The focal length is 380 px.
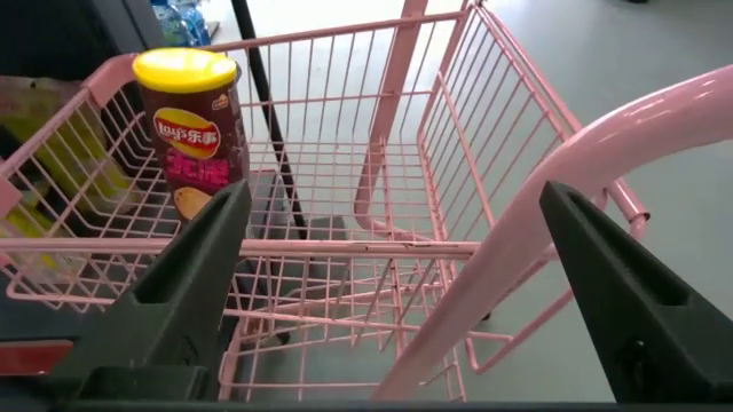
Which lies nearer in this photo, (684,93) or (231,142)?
(684,93)

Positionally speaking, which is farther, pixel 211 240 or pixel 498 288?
pixel 498 288

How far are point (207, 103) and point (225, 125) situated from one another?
1.9 cm

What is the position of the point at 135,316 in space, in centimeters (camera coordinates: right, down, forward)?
(-4.6, 2.2, 7.4)

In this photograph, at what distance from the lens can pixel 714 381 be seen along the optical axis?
0.062 m

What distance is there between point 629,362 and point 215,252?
0.329 feet

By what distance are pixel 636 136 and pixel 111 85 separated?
452 mm

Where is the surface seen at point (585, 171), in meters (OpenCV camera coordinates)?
(0.076, -0.012, 0.129)

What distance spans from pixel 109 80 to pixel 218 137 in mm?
225

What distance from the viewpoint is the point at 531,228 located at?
14.8 cm

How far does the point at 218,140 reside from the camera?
25.2 centimetres

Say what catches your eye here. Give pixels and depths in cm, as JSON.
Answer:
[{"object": "can", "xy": [195, 132], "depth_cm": 24.6}]

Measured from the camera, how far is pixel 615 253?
0.305 ft

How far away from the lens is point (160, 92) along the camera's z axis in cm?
22.5

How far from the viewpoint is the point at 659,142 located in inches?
4.65

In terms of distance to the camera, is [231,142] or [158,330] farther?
[231,142]

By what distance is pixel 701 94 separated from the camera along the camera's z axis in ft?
0.362

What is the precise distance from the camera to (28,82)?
40.3 centimetres
